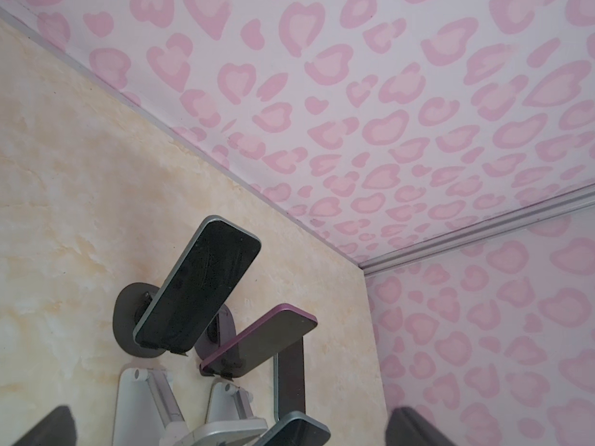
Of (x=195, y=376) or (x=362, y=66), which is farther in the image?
(x=362, y=66)

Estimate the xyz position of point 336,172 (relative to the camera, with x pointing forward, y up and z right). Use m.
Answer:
(0.673, 0.090, 0.069)

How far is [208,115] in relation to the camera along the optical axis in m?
0.525

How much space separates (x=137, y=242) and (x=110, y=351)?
0.130 meters

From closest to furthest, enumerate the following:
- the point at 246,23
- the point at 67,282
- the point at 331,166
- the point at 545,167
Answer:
the point at 67,282, the point at 246,23, the point at 331,166, the point at 545,167

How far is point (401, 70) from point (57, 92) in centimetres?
47.2

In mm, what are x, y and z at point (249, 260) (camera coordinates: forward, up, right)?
(318, -35, -50)

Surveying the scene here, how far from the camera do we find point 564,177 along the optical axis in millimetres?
751

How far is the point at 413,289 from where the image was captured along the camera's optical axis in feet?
2.997

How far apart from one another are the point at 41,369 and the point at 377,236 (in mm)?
761

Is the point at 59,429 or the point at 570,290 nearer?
the point at 59,429

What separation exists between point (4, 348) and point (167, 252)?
20.9 cm

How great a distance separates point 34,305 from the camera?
262 mm

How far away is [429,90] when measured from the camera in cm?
55.4

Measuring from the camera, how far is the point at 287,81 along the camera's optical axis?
50.0 cm

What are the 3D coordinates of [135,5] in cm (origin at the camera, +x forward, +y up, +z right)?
(38.4, 25.6, -20.4)

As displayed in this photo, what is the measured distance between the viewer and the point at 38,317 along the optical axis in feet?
0.856

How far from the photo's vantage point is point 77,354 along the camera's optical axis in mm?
278

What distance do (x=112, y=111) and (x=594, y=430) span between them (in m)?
0.933

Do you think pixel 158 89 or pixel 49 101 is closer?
pixel 49 101

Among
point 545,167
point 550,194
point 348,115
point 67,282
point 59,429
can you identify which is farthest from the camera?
point 550,194

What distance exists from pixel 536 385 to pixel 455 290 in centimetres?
21.8

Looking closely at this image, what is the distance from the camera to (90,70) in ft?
1.407
